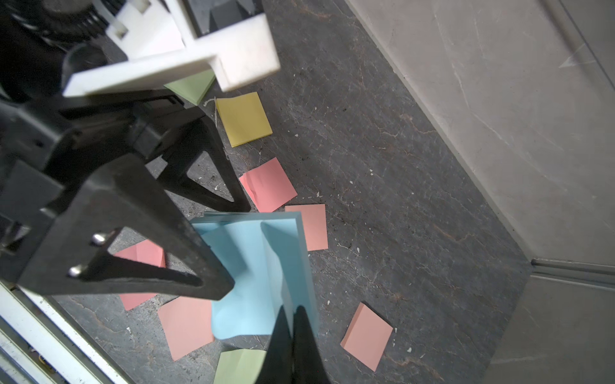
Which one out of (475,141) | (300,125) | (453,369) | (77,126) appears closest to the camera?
(77,126)

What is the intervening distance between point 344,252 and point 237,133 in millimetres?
279

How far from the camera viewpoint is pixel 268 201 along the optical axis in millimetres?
368

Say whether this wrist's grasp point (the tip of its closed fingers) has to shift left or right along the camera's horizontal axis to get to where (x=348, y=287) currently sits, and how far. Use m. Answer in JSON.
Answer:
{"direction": "right", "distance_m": 0.097}

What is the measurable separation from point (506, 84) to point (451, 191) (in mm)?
216

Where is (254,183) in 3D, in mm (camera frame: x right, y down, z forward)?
(-69, -15, 361)

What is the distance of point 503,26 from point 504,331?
0.621 metres

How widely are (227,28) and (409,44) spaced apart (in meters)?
0.537

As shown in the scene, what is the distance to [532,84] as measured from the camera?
0.382 m

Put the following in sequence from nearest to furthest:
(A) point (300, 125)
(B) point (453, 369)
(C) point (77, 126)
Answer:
(C) point (77, 126) < (A) point (300, 125) < (B) point (453, 369)

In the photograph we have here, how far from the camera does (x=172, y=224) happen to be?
0.303 ft

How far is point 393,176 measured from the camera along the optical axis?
0.461 metres

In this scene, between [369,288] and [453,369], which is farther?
[453,369]

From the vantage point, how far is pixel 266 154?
0.385 m

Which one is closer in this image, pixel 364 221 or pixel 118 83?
pixel 118 83

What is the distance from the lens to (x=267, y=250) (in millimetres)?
116

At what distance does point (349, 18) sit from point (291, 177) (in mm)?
374

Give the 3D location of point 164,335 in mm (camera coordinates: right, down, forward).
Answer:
(-187, 190, 306)

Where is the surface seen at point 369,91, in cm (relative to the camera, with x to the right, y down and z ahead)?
(16.0, -20.6, 47.1)

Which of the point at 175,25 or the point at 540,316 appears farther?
the point at 540,316

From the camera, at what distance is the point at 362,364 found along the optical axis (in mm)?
388

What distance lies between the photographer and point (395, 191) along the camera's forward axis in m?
0.457

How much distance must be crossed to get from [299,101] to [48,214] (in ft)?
1.291

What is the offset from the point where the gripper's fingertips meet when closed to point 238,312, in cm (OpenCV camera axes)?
(-3.5, 1.6, 3.3)

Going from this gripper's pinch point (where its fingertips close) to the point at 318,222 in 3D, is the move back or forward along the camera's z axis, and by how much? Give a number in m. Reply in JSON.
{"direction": "forward", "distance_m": 0.298}

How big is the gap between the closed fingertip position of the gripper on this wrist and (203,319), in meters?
0.294

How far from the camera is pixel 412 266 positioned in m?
0.447
